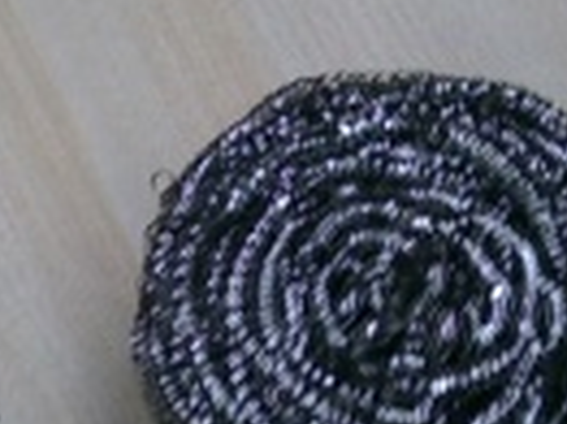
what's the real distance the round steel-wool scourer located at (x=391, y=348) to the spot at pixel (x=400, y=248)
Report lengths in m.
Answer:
0.011
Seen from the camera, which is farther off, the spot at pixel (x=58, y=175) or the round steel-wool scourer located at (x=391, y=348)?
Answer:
spot at pixel (x=58, y=175)
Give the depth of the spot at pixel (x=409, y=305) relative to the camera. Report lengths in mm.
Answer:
97
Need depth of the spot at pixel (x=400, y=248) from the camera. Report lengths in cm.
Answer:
9.9
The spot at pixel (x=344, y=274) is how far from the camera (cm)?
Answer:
9.9
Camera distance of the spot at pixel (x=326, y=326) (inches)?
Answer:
3.8
